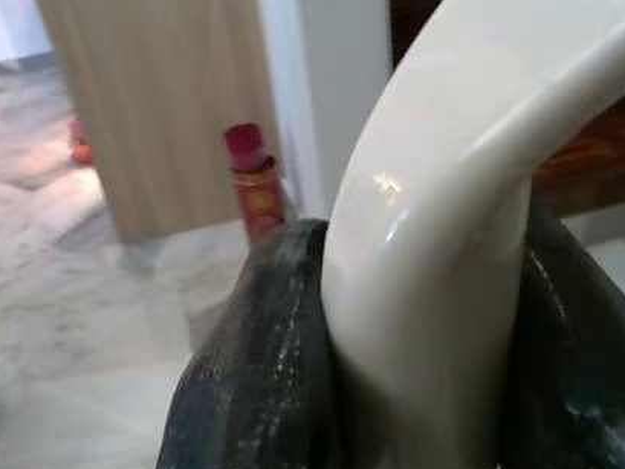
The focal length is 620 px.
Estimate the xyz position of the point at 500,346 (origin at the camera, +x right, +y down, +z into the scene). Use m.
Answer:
(0.019, 0.011, 0.063)

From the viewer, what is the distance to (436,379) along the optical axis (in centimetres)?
6.3

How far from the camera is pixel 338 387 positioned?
0.067 m

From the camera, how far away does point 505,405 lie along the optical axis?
6.9cm

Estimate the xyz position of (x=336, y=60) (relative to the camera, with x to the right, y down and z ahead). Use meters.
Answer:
(0.040, -0.279, 0.990)

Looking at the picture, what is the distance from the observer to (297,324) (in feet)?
0.206

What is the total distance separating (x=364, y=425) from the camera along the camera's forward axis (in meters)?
0.068

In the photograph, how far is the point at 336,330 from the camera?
6.3cm

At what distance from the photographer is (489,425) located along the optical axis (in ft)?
0.230

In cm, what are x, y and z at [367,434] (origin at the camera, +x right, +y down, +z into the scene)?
(0.6, 2.2, 6.8)

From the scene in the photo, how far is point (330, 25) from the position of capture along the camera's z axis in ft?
3.154

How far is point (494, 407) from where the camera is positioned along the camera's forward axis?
0.069 metres

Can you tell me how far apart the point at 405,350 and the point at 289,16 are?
1031mm

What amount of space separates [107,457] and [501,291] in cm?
107.9
